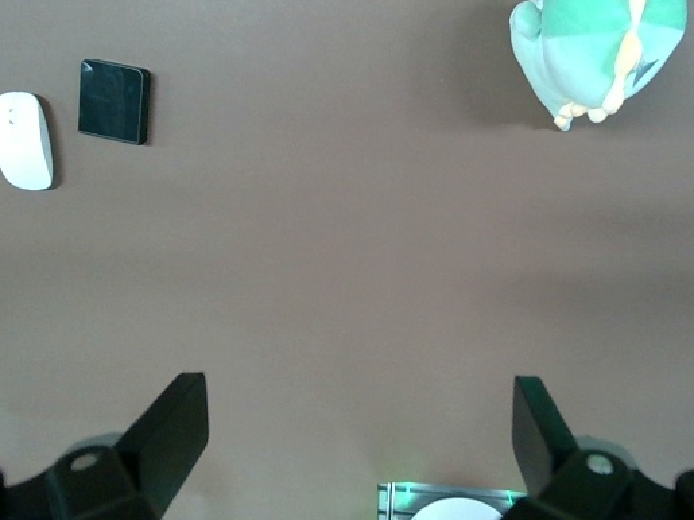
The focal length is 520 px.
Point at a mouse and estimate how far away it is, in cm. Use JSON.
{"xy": [20, 132], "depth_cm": 58.4}
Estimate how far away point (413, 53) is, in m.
0.551
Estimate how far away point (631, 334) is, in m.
0.600
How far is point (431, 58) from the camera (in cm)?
55.1
